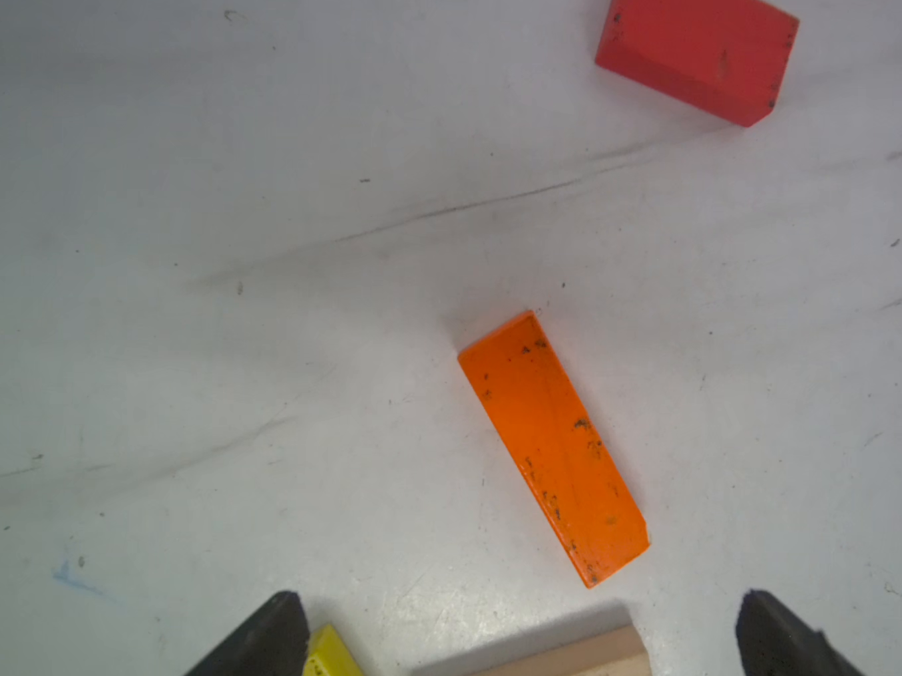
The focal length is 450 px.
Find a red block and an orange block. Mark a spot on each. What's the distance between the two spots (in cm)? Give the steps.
Red block: at (695, 38), depth ≈ 14.1 cm
Orange block: at (513, 368), depth ≈ 14.3 cm
Offset across the image ≈ 11.3 cm
Depth offset = 14.3 - 14.1 = 0.2 cm
Distance = sqrt(offset across the image^2 + depth offset^2) = sqrt(11.3^2 + 0.2^2) = 11.3 cm
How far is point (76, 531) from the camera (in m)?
0.146
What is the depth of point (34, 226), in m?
0.135
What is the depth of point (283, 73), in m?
0.139
